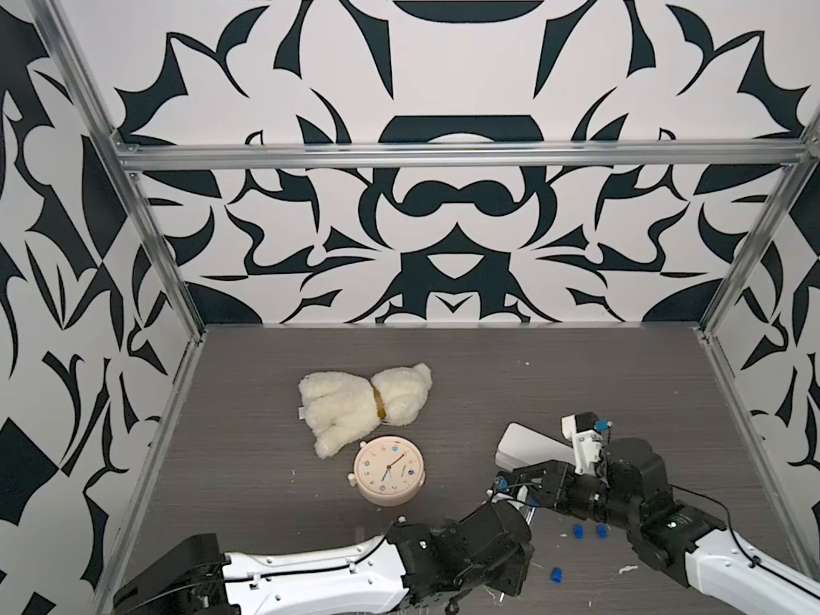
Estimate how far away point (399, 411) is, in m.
0.974
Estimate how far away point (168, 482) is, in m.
1.014
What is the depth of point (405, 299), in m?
1.223
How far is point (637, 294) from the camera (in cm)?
121.7
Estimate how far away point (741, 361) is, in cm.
116.3
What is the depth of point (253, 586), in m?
0.454
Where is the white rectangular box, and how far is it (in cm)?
(518, 446), 98.8 cm
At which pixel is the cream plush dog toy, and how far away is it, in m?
(338, 408), 0.964 m
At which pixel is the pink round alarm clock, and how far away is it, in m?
(389, 469), 0.969 m
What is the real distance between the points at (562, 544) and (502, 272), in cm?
57.2
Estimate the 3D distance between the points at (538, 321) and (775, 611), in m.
0.841
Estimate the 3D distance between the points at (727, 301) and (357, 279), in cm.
81.0
